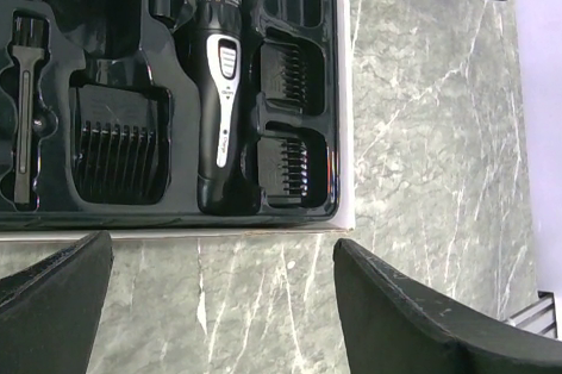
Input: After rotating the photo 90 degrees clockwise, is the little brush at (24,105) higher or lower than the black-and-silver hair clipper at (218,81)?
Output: higher
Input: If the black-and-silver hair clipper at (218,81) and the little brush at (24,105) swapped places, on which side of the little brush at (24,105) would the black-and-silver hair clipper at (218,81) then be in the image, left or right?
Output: left
